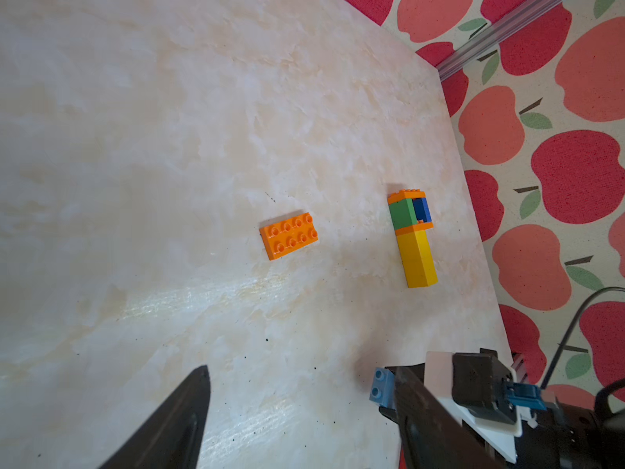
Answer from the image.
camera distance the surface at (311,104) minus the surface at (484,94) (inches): -13.8
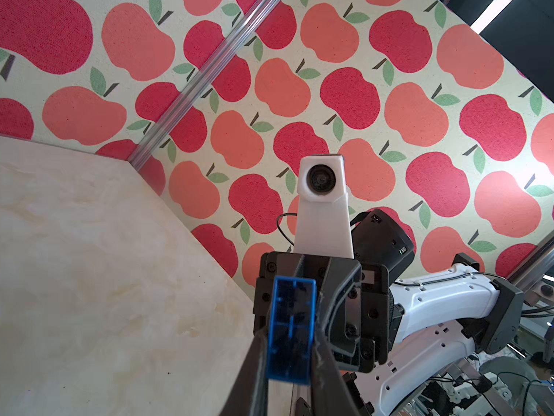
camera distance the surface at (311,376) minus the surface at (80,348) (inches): -8.9
